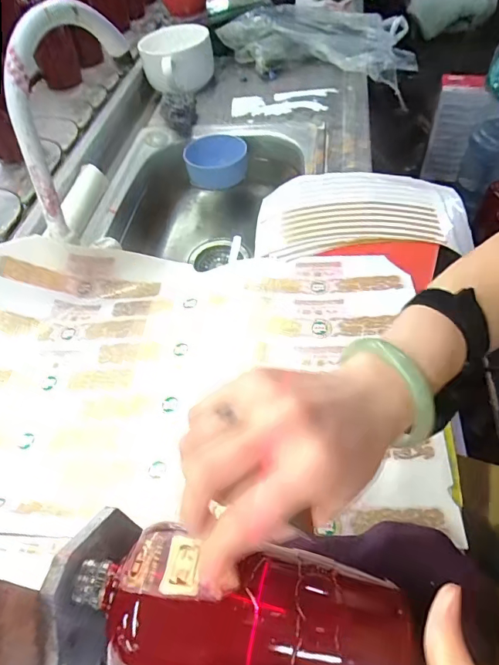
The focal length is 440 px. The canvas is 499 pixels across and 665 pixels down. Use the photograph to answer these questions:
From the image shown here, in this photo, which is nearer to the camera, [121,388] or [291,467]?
[291,467]

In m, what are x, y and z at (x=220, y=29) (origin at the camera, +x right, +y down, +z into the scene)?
(-0.062, -0.653, 0.948)

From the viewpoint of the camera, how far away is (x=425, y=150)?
6.007 feet

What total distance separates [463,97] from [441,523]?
1.763m

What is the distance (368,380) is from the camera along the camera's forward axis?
25.7 cm

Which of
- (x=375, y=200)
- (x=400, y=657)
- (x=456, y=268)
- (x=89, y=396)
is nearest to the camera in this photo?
(x=400, y=657)

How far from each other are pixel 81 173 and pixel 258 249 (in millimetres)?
357

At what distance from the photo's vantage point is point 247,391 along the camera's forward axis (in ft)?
0.757

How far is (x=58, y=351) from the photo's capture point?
50.9 cm

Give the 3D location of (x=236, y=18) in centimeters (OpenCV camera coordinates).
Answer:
(-2.7, -66.1, 92.7)

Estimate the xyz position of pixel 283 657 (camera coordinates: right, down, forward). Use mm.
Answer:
(18, 175, 237)

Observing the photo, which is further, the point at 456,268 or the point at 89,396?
the point at 89,396

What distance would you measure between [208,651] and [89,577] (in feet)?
0.266

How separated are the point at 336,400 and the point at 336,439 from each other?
0.029 meters

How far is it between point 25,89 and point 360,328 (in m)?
0.404

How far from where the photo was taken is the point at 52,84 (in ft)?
3.071

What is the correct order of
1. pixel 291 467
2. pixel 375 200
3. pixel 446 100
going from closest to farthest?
pixel 291 467, pixel 375 200, pixel 446 100

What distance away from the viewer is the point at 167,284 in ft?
1.836

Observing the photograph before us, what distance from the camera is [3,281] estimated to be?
506 millimetres

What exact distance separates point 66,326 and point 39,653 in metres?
0.358

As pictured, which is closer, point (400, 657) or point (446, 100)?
point (400, 657)

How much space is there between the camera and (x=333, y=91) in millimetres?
868

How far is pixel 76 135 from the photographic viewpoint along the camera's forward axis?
2.626ft
